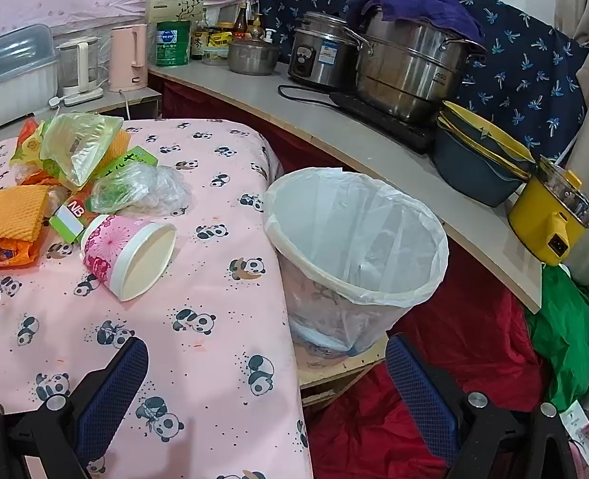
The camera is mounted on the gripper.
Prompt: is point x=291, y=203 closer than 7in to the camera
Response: No.

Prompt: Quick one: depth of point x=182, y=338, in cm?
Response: 21.8cm.

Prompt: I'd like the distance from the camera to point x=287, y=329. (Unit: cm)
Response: 25.5cm.

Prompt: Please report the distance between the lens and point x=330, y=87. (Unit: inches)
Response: 33.0in.

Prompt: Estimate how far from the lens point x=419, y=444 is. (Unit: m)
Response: 0.574m.

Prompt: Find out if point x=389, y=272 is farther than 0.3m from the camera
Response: Yes.

